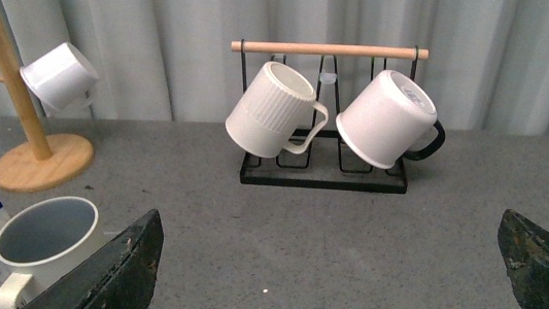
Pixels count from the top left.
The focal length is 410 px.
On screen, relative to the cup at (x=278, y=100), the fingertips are lower.
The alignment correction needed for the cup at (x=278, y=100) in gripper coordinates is 0.02m to the left and 0.14m down.
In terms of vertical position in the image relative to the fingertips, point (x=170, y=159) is further up.
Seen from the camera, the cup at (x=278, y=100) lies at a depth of 0.48m.
